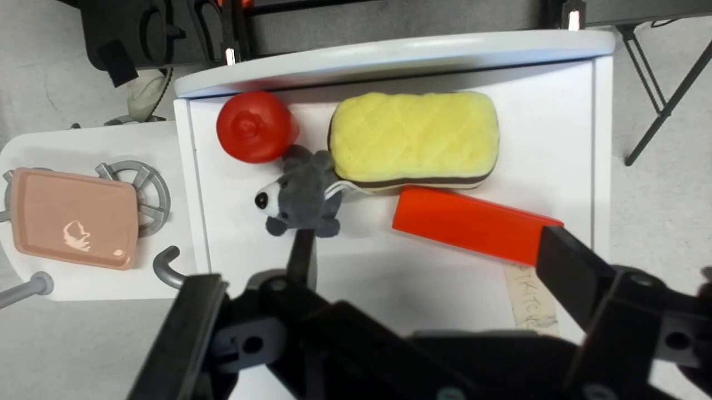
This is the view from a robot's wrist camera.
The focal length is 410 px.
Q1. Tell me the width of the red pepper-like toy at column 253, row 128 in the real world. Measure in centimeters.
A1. 4 centimeters

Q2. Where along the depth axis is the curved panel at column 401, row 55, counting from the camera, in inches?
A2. 7 inches

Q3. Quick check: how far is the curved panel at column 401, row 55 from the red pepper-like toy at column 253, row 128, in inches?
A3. 3 inches

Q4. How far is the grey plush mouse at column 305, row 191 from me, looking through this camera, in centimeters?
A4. 21 centimeters

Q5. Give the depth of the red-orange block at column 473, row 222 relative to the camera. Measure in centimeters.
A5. 23 centimeters

